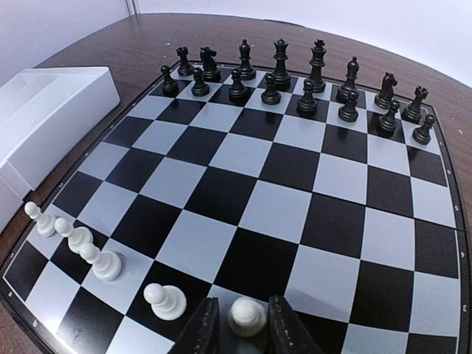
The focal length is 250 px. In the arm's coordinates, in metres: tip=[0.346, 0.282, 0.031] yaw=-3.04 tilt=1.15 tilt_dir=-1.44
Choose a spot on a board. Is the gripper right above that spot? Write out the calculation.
Board: pixel (220, 198)
Going straight down, the gripper lands at: (243, 309)
Gap right in the image ~ -0.013 m
Gap up in the image ~ 0.060 m
Image right, in the arm's axes = (cos(yaw), sin(yaw)) = (cos(-3.04), sin(-3.04)) = (-0.995, -0.101)
Image up, in the arm's axes = (-sin(yaw), cos(yaw)) = (0.101, -0.995)
Move = gap right * image right + gap up * image up = -0.013 * (-0.995, -0.101) + 0.060 * (0.101, -0.995) = (0.019, -0.058) m
Goal = tip + move = (0.346, 0.282) + (0.019, -0.058) = (0.365, 0.224) m
Distance to move = sqrt(0.019**2 + (-0.058)**2) = 0.061 m
Lined up (within 0.02 m)? 0.061 >= 0.02, so no
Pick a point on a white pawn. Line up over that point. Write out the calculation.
White pawn: pixel (167, 300)
Going straight down, the gripper lands at: (243, 309)
Gap right in the image ~ -0.030 m
Gap up in the image ~ 0.001 m
Image right, in the arm's axes = (cos(yaw), sin(yaw)) = (cos(-3.04), sin(-3.04)) = (-0.995, -0.101)
Image up, in the arm's axes = (-sin(yaw), cos(yaw)) = (0.101, -0.995)
Move = gap right * image right + gap up * image up = -0.030 * (-0.995, -0.101) + 0.001 * (0.101, -0.995) = (0.030, 0.002) m
Goal = tip + move = (0.346, 0.282) + (0.030, 0.002) = (0.376, 0.284) m
Distance to move = sqrt(0.030**2 + 0.002**2) = 0.030 m
Lined up before the move (within 0.02 m)? 0.030 >= 0.02, so no
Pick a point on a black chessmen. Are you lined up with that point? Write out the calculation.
Black chessmen: pixel (382, 99)
Going straight down, the gripper lands at: (243, 309)
Gap right in the image ~ 0.118 m
Gap up in the image ~ 0.146 m
Image right, in the arm's axes = (cos(yaw), sin(yaw)) = (cos(-3.04), sin(-3.04)) = (-0.995, -0.101)
Image up, in the arm's axes = (-sin(yaw), cos(yaw)) = (0.101, -0.995)
Move = gap right * image right + gap up * image up = 0.118 * (-0.995, -0.101) + 0.146 * (0.101, -0.995) = (-0.103, -0.157) m
Goal = tip + move = (0.346, 0.282) + (-0.103, -0.157) = (0.243, 0.125) m
Distance to move = sqrt((-0.103)**2 + (-0.157)**2) = 0.188 m
Lined up (within 0.02 m)? 0.188 >= 0.02, so no
